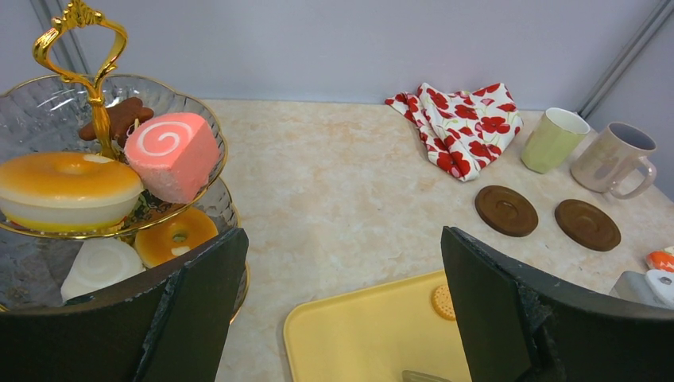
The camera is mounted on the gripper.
Operator: What's the approach distance from the fingertips to the brown biscuit at (x=129, y=111)? Reply in plain English.
Robot: Roughly 12.5 cm.
Operator: In 3D, how far are the fingertips from the pink roll? Reply in plain English.
Robot: Something like 13.5 cm.
Operator: Give the distance from the end effector fingertips to the white sweet at (x=108, y=262). Reply in plain English.
Robot: Around 22.0 cm to the white sweet at (x=108, y=262).
Operator: how far sideways is the brown biscuit at (x=129, y=111) from the tool tip
Reply in plain English.
Robot: Should be 15.7 cm to the left.
